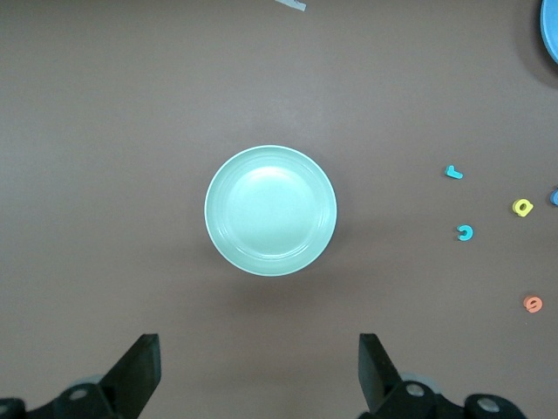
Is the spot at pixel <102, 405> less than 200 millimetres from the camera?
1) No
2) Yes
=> 2
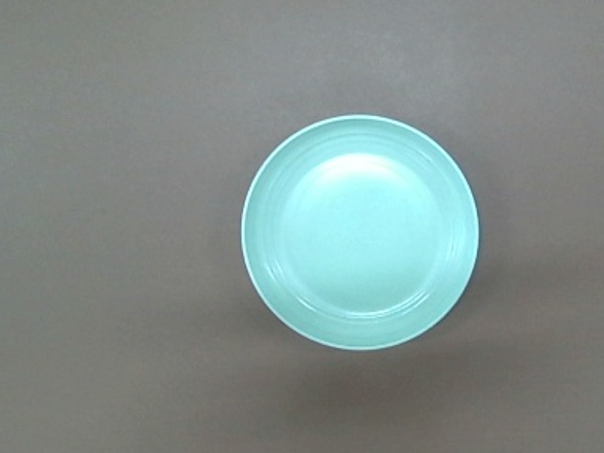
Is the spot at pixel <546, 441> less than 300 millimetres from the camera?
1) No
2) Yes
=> 1
